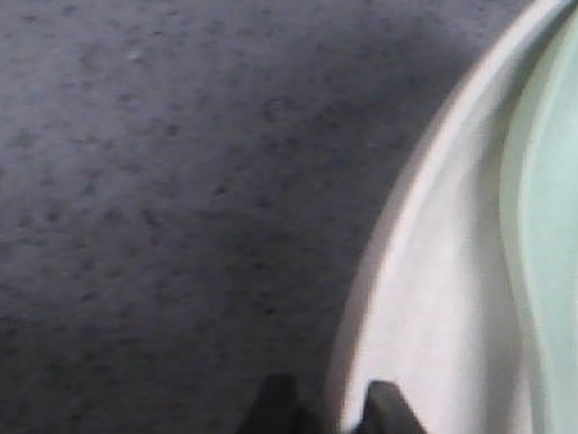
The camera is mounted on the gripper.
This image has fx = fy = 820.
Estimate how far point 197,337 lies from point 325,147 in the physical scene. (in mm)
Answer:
72
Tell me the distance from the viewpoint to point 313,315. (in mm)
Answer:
230
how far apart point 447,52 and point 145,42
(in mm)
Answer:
117
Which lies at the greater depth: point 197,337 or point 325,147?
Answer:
point 325,147
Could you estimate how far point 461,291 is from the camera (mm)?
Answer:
164
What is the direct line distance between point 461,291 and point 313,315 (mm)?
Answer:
73
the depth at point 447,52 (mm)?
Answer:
289
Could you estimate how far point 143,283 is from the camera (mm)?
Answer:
204
